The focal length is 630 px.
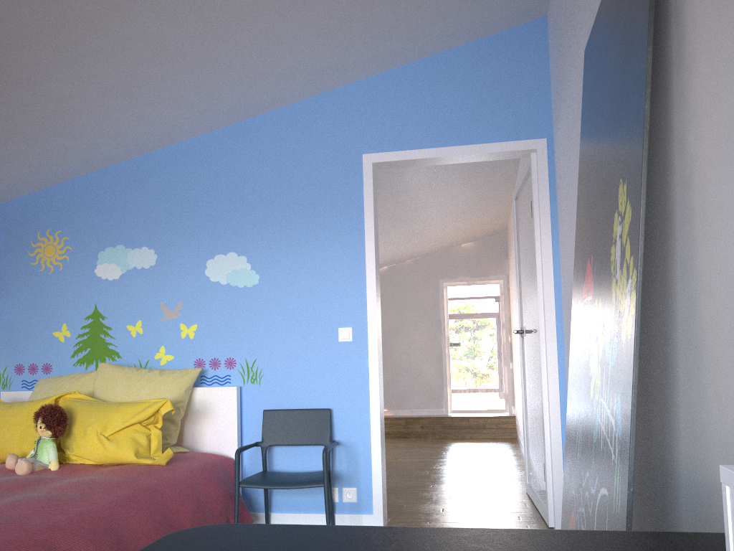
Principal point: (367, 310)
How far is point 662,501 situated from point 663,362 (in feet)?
1.18

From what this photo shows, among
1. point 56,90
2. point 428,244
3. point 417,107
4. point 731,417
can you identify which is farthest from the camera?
point 428,244

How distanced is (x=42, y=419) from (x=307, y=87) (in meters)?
2.25

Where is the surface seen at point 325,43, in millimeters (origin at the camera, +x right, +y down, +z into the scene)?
(-214, -1360, 3235)

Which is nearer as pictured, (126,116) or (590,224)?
(590,224)

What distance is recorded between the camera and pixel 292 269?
3725 millimetres

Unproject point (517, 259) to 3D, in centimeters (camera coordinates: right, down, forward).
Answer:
(105, -35, 440)

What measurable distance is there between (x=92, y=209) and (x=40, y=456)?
5.42 feet

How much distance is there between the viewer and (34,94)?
9.90ft

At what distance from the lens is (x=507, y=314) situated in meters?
9.85

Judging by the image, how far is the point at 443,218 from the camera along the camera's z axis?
7.86 meters

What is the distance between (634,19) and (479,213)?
6787 mm

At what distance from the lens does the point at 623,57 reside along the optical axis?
59.4 inches

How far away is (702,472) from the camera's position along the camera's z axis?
1281 mm

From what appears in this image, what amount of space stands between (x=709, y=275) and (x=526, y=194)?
278 centimetres

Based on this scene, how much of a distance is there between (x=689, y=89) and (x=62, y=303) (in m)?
3.75

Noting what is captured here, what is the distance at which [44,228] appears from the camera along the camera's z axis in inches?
159

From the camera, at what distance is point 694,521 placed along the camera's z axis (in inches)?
53.1

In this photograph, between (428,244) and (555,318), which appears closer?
(555,318)

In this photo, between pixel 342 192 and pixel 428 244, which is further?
pixel 428 244

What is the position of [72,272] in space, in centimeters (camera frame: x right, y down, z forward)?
(-185, -24, 399)

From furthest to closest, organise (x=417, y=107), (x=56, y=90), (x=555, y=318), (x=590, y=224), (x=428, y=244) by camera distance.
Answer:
(x=428, y=244) → (x=417, y=107) → (x=555, y=318) → (x=56, y=90) → (x=590, y=224)

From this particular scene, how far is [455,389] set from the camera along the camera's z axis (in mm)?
9984
